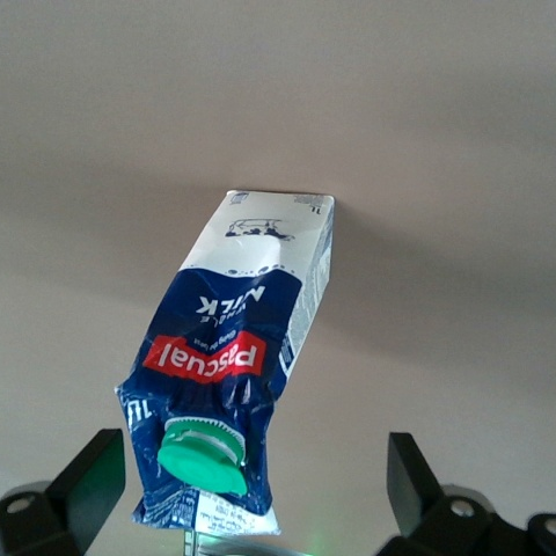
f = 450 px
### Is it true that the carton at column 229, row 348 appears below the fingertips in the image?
No.

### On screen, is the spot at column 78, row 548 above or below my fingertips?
Below.

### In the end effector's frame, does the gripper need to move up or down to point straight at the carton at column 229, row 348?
Up.

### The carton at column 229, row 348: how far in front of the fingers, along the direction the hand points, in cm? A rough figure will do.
2 cm.

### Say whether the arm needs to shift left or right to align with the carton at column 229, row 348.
Left.

